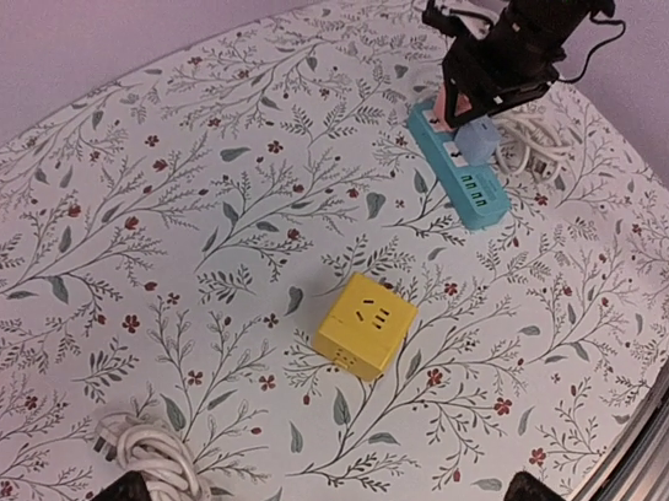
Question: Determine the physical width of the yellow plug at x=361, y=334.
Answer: 58 millimeters, roughly.

